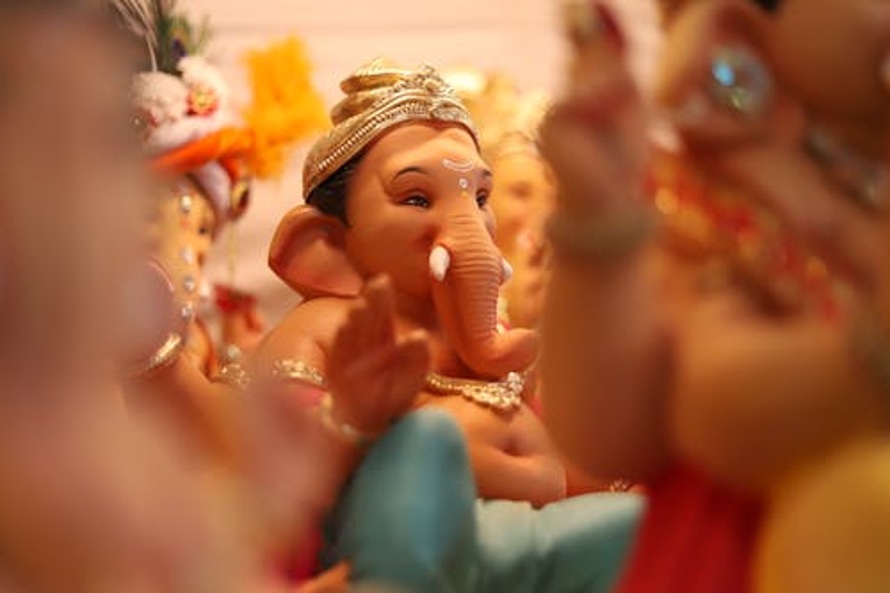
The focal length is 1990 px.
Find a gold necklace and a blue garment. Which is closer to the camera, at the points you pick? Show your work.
Gold necklace: at (481, 390), depth ≈ 107.7 cm
Blue garment: at (467, 531), depth ≈ 86.7 cm
Depths: 86.7 < 107.7
Answer: blue garment
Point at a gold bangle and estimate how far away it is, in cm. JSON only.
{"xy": [600, 234], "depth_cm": 72.8}
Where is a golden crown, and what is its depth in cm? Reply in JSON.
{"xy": [381, 113], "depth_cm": 109.3}
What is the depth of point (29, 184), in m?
0.685
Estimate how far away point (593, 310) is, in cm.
74.0
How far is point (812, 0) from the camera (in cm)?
74.1
